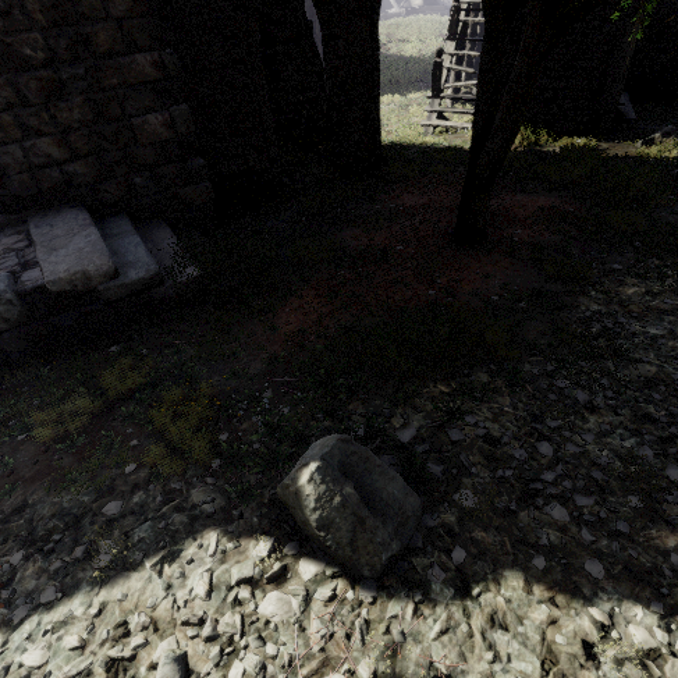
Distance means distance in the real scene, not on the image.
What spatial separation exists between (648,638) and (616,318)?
3.98 metres

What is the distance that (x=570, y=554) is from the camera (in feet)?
10.9

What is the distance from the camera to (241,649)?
9.98 feet

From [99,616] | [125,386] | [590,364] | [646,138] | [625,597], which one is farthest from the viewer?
[646,138]

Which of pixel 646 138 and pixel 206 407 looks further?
pixel 646 138

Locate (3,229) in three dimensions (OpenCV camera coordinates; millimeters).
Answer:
(-5157, -1679, 7116)

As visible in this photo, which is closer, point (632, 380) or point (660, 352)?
point (632, 380)

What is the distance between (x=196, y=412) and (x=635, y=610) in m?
4.14

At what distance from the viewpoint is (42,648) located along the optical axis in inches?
126

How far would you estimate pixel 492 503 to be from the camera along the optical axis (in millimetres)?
3683

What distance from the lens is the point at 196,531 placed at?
12.5 feet

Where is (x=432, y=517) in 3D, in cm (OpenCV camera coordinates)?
(78, 149, 365)

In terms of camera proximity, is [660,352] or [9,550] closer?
[9,550]

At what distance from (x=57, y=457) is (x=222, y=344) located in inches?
87.2

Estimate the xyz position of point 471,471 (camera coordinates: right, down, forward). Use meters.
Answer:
(1.22, 1.22, 4.01)

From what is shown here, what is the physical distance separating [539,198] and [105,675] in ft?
32.3

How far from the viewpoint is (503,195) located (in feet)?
30.9

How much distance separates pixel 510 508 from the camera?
12.0 ft

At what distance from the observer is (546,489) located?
12.4 feet

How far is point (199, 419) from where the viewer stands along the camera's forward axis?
16.1 feet

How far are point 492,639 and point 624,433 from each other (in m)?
2.44

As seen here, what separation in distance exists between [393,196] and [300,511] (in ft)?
26.7

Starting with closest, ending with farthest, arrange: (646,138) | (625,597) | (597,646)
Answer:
(597,646) < (625,597) < (646,138)
